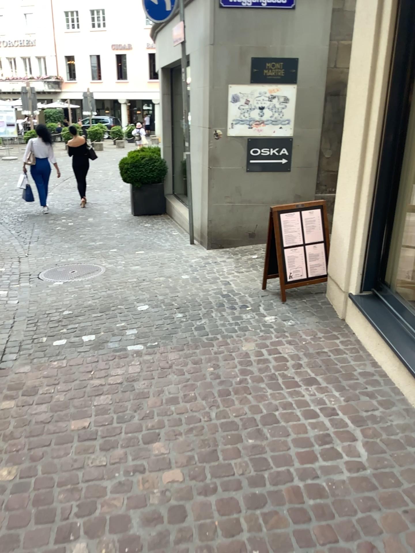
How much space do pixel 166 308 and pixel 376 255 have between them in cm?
178

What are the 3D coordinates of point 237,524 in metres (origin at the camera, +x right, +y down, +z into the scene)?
(0.12, 0.99, 1.78)

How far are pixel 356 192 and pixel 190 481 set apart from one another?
2430mm

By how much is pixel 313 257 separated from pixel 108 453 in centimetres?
264

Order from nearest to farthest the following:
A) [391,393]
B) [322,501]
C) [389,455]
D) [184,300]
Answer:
[322,501] → [389,455] → [391,393] → [184,300]

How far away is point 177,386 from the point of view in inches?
111

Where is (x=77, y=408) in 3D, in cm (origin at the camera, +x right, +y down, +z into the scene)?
(-74, 79, 263)

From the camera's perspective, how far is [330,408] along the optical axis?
99.1 inches

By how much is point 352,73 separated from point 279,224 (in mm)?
1315

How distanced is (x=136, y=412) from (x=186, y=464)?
53 centimetres

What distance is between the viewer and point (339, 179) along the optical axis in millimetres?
3699

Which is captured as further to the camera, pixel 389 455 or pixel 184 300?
pixel 184 300

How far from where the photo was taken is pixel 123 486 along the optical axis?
6.61 ft

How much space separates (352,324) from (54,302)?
2655mm

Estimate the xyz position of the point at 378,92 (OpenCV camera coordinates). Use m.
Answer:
(1.15, -1.19, 3.09)

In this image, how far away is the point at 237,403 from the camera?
2.61m

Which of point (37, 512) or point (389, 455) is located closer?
point (37, 512)

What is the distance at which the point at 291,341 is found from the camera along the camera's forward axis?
3.37 metres

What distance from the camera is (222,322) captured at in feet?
12.3

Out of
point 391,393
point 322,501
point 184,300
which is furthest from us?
point 184,300

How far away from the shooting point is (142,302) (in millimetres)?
4180

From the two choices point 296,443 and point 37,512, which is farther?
point 296,443

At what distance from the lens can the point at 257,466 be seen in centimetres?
210
